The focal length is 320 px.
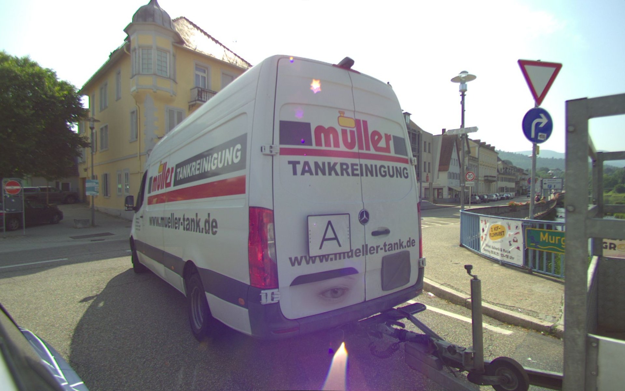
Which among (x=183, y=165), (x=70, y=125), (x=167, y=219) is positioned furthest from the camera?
(x=70, y=125)

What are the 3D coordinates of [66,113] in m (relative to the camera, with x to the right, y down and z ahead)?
(-15.28, -4.96, 20.63)

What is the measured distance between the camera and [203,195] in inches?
126

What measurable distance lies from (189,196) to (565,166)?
3.30 metres

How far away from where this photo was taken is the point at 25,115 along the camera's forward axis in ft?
56.4

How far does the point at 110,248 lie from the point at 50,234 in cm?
708

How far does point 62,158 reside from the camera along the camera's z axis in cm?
2025

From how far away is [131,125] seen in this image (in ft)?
67.4

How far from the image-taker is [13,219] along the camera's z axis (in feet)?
53.1

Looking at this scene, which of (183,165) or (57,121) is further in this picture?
(57,121)

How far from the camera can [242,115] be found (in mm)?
2681

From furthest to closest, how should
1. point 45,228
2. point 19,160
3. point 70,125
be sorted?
point 70,125 → point 19,160 → point 45,228

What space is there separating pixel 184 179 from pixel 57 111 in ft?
67.7

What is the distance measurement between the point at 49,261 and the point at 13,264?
2.53 ft

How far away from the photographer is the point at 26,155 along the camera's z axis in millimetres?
18947

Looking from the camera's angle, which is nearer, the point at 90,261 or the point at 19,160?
the point at 90,261

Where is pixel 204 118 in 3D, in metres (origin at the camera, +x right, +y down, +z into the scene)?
(-1.09, -0.78, 3.42)

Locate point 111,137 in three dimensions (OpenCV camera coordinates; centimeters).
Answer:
(-1427, -397, 2357)

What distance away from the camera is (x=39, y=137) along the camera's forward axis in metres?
18.7

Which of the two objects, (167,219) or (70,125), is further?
(70,125)

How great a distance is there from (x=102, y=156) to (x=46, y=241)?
14176 millimetres

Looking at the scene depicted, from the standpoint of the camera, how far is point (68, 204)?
112ft

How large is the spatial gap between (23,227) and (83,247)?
9601mm
